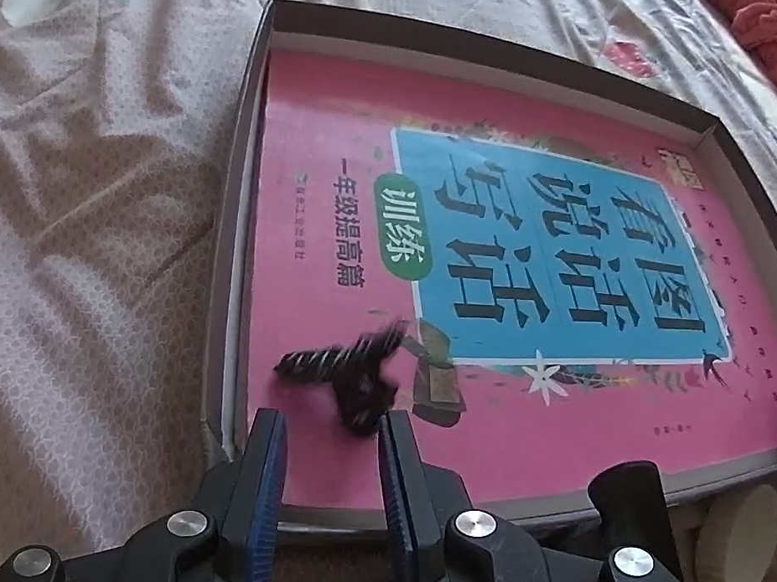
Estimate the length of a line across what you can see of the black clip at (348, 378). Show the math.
True span ≈ 2.9 cm
Edge pixels: (339, 346), (366, 437)
Span in the image = √((366 - 339)² + (437 - 346)²) = 95 px
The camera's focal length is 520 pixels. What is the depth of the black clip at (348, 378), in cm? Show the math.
Distance from the camera = focal length × true span / span in the image = 520 × 2.9 / 95 = 15.9 cm
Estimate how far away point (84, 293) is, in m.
0.16
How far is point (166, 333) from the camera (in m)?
0.16
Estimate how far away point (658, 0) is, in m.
0.49
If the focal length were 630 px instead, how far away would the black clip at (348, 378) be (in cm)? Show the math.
Distance from the camera = focal length × true span / span in the image = 630 × 2.9 / 95 = 19.2 cm
